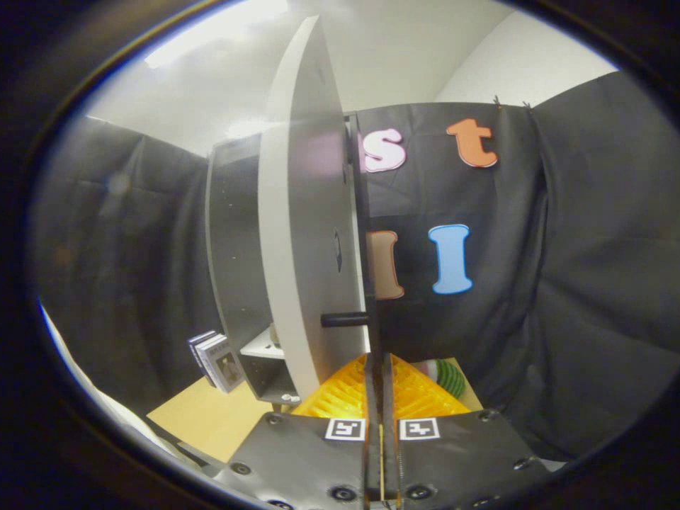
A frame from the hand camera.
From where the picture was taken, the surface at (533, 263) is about 71.9 centimeters away.
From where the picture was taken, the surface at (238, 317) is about 58.5 centimeters away.
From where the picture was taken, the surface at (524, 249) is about 72.6 centimeters away.
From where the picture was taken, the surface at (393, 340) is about 94.9 centimeters away.
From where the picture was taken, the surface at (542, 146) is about 61.1 centimeters away.
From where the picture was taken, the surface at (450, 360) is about 86.2 centimeters away.
